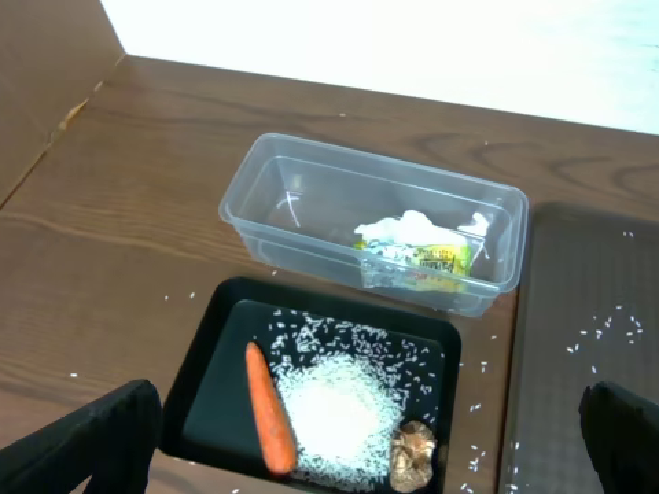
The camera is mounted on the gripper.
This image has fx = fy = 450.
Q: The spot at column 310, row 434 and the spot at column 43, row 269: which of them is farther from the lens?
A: The farther one is the spot at column 43, row 269.
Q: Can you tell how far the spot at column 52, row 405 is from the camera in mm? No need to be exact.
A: Roughly 493 millimeters from the viewpoint.
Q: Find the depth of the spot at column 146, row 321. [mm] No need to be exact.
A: The spot at column 146, row 321 sits about 534 millimeters away.
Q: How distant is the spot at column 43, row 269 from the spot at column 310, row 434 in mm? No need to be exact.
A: They're about 391 millimeters apart.
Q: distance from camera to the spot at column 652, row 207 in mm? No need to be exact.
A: Around 566 millimeters.
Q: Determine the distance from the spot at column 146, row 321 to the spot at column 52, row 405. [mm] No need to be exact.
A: About 119 millimeters, straight-line.
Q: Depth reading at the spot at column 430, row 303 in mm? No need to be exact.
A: It's 497 millimeters away.
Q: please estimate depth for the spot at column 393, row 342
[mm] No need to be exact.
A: The depth is 493 millimeters.
